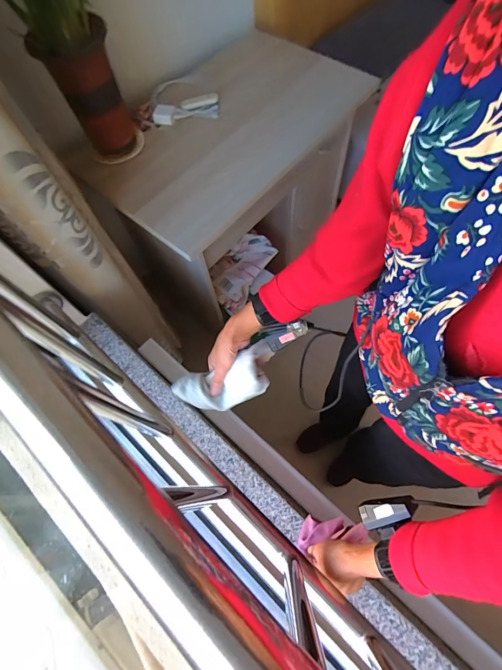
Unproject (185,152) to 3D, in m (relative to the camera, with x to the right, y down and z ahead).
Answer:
(-0.182, -0.503, 0.944)

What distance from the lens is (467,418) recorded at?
0.257 m

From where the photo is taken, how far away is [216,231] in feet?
2.689

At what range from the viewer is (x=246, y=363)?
0.547 metres

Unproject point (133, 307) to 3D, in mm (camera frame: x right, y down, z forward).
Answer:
(-353, -81, 1011)

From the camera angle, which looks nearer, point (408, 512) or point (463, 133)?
point (463, 133)

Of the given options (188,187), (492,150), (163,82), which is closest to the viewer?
(492,150)

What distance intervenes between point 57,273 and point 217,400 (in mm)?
472

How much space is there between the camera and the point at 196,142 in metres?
0.955

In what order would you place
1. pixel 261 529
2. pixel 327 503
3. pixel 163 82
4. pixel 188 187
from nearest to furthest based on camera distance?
pixel 261 529 → pixel 327 503 → pixel 188 187 → pixel 163 82

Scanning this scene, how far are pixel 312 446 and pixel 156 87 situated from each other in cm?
132.1

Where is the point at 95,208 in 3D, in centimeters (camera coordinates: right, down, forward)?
(-48.7, -39.5, 107.0)

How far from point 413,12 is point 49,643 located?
2.300 m

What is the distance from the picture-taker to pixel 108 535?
168 mm

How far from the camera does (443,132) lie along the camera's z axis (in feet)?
0.626

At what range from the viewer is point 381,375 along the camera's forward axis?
1.088ft

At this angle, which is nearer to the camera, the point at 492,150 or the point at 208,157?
the point at 492,150

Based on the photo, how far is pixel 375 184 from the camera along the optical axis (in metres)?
0.263

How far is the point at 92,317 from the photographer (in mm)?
782

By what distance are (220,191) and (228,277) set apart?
0.375 m

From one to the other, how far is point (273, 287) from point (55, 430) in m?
0.362

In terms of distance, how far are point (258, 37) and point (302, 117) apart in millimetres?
408

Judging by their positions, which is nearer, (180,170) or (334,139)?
(180,170)
